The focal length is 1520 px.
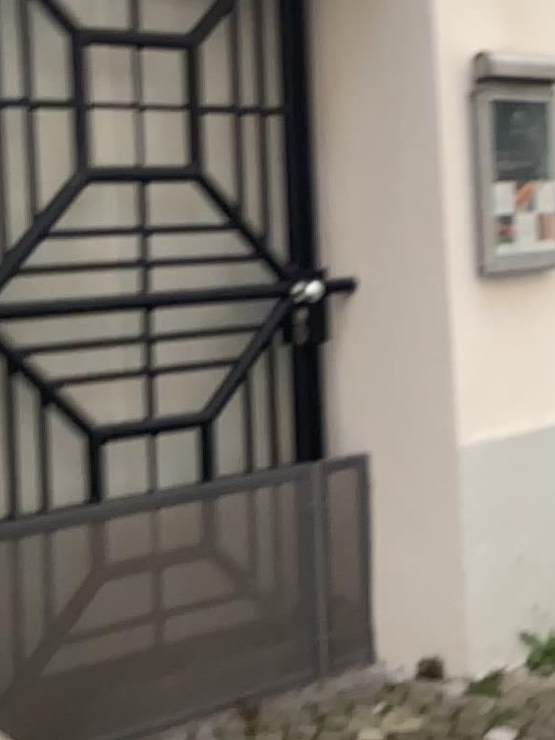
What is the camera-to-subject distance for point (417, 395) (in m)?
4.00

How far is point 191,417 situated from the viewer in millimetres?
3951

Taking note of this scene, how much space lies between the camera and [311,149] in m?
4.19

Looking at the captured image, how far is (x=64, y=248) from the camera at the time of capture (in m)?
3.70

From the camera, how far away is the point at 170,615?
3.80m

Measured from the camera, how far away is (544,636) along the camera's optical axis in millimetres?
4211

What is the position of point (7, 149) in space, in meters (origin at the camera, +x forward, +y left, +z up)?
(3.59, 0.63, 0.52)

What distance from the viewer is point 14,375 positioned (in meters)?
3.61

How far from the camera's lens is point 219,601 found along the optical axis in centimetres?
390

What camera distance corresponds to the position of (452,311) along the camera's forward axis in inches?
155

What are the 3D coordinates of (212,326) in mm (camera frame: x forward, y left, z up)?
(4010, 169, 118)
